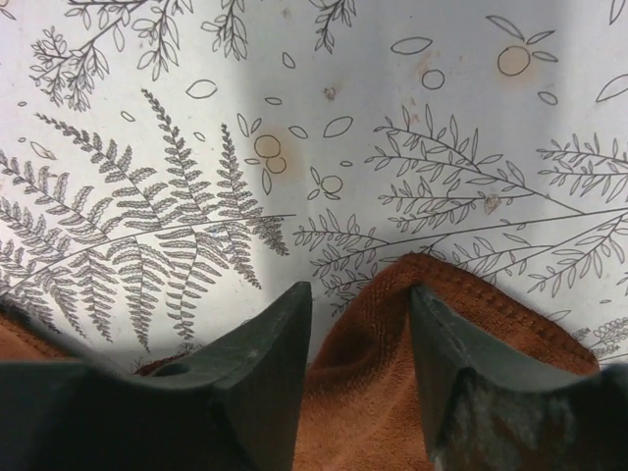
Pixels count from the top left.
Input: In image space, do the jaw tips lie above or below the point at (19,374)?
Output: Above
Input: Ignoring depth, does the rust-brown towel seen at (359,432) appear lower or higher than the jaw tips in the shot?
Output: Lower
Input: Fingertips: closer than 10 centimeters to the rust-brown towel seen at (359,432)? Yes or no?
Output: Yes
